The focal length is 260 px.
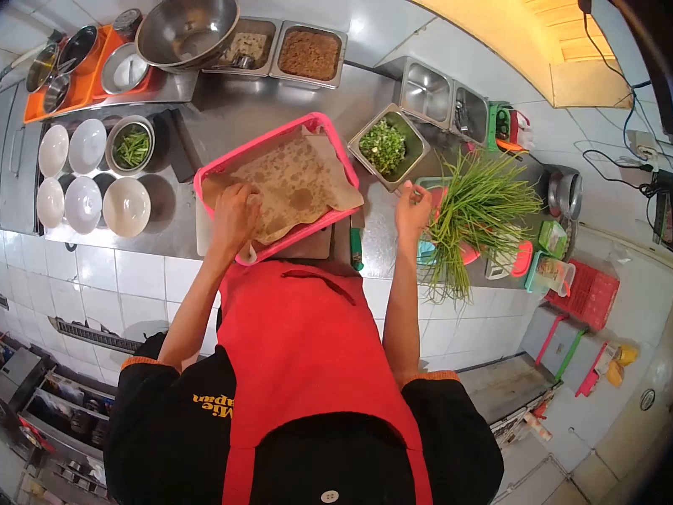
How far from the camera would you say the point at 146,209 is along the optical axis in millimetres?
508

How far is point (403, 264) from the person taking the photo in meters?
0.492

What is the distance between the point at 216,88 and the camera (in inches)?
21.41

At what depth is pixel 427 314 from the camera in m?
2.002

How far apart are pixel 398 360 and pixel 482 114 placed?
2.777 feet

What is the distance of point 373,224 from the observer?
0.735m

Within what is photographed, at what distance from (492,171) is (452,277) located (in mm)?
305

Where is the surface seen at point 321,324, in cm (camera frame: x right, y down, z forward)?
(-2.1, 10.4, 36.3)

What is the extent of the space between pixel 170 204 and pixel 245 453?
60.5cm

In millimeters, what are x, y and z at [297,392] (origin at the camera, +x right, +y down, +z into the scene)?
(-36, 138, 227)

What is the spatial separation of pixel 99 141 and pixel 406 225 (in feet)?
2.576

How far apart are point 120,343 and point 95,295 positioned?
17.51 inches

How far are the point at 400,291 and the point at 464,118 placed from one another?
23.30 inches

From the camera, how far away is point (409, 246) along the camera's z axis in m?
0.493

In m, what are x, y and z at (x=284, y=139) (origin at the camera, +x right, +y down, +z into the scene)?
(-0.120, -0.274, 0.574)

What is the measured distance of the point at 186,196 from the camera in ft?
1.853

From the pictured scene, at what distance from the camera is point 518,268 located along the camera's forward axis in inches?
36.91

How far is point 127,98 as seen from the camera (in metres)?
0.357
